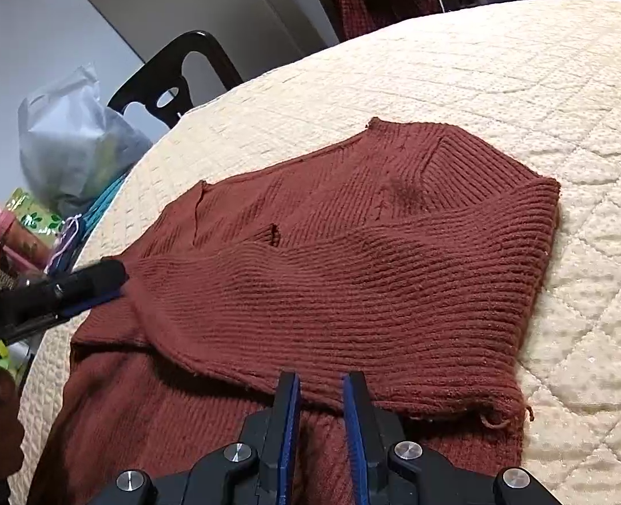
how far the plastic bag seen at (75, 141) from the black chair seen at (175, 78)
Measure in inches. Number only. 11.2
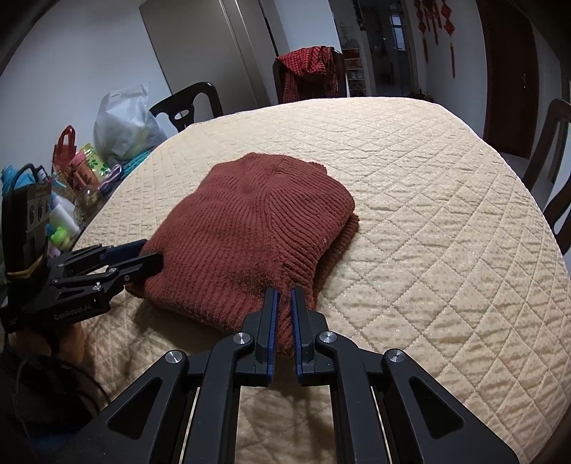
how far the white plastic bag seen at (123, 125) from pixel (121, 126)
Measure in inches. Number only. 0.4
